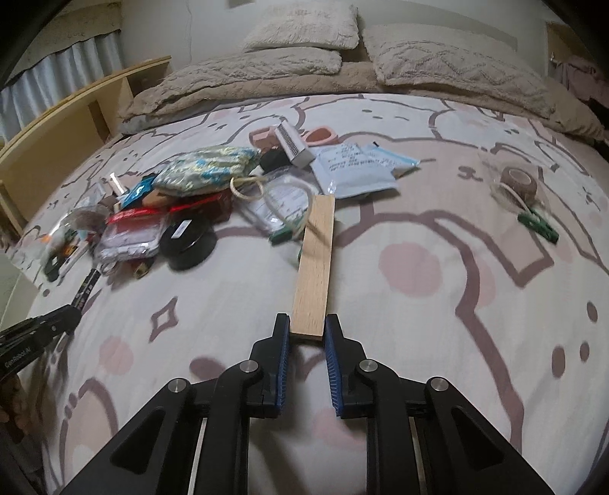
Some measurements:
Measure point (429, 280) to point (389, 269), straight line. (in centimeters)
It's about 2.7 centimeters.
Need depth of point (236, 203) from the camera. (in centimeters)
I'd say 19.3 centimeters.
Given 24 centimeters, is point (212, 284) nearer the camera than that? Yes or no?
yes
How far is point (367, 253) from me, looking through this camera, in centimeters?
It's roughly 15.1 centimeters from the lens.
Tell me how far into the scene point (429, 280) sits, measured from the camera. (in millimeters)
Somewhere near 131 millimeters.
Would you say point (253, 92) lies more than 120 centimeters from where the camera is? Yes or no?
no
